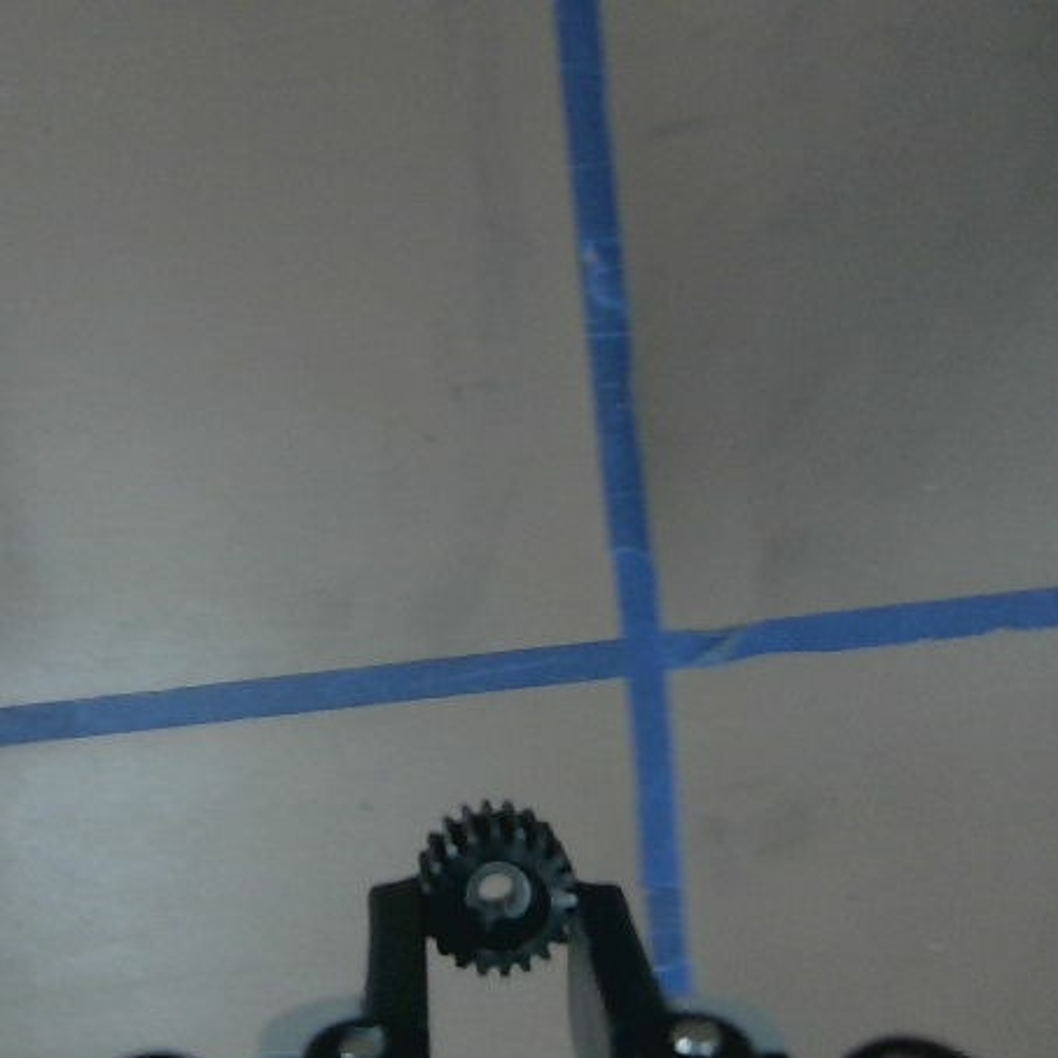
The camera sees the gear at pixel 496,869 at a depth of 15 cm.
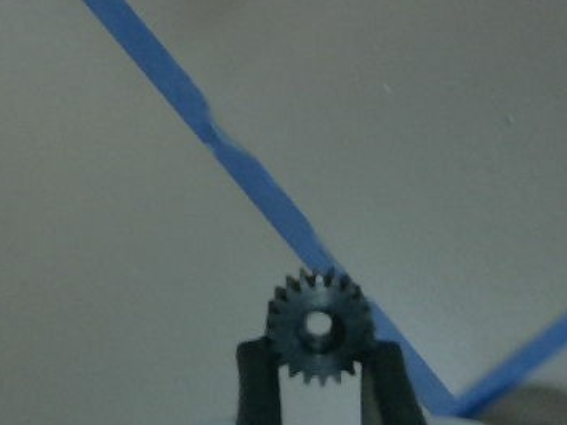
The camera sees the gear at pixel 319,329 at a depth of 15 cm.
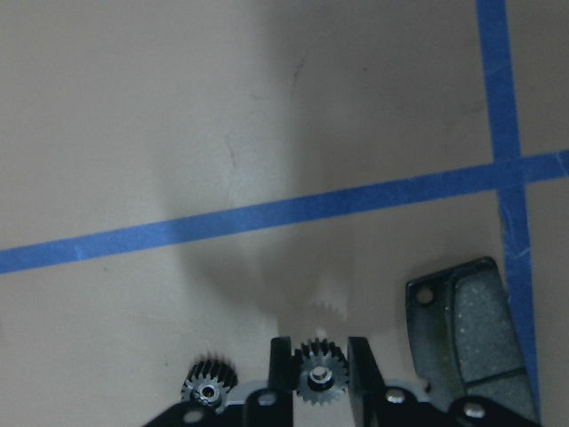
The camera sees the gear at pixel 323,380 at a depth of 13 cm.
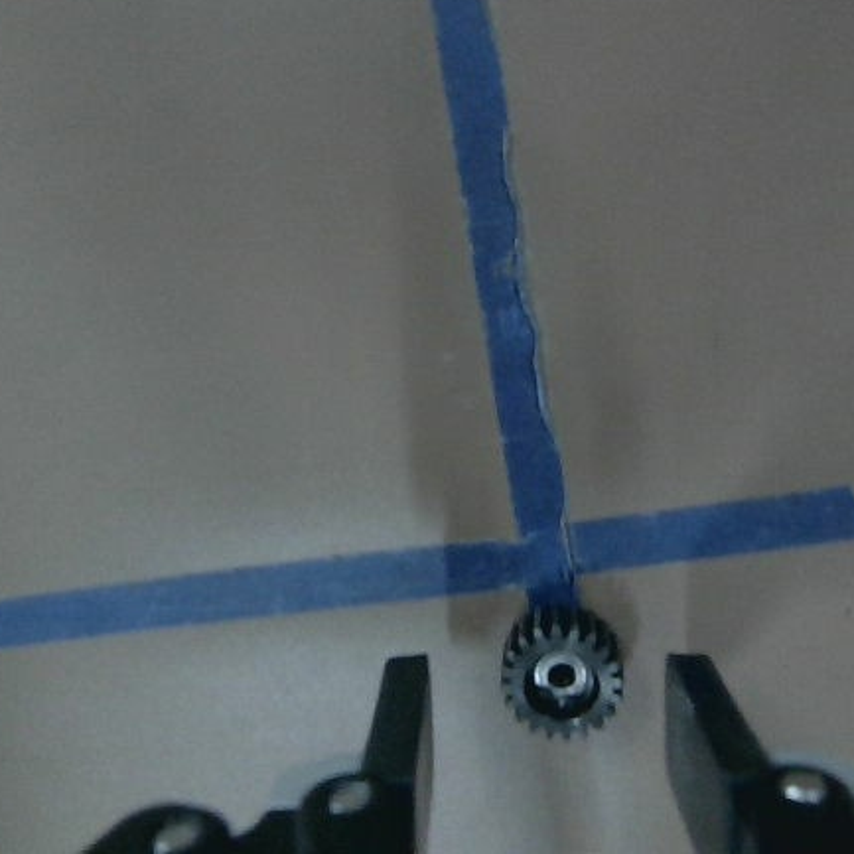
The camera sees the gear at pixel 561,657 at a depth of 17 cm.
